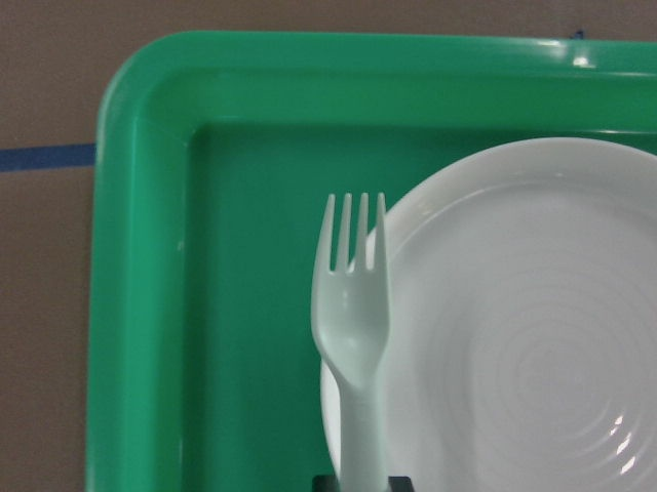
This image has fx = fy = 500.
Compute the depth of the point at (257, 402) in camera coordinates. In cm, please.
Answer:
19.9 cm.
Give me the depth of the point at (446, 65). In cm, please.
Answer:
17.3 cm.
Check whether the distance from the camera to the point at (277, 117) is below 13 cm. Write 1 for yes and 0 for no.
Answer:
0
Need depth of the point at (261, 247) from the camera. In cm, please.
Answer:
20.4 cm.
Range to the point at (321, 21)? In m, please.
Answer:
0.218 m.
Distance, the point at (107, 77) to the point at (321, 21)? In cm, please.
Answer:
9.6 cm.
